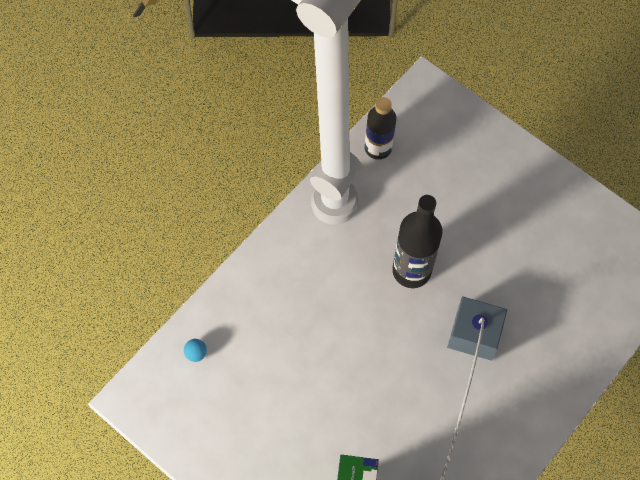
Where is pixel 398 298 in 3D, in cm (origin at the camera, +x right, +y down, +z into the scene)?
(14.9, 11.1, 221.5)

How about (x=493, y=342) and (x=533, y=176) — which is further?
(x=533, y=176)

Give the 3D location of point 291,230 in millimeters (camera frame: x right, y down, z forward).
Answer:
(-55, -18, 2268)

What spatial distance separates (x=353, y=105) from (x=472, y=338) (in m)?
1.175

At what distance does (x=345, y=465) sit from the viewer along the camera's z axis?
1.861 m

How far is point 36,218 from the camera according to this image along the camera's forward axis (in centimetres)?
299.6

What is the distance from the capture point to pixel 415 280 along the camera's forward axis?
7.172 ft

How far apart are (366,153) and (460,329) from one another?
16.96 inches

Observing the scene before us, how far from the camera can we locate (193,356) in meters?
2.127

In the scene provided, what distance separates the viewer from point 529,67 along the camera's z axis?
319.8 cm

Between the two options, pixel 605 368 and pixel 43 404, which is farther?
pixel 43 404

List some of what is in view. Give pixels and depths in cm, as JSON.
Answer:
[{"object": "bottle", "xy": [417, 245], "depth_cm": 204.6}]

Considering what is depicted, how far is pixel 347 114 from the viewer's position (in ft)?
6.409

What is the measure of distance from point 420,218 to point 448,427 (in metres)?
0.401

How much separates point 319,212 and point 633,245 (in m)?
0.613

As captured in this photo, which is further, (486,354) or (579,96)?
(579,96)

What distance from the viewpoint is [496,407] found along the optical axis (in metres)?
2.133

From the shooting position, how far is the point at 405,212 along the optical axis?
228.7 cm
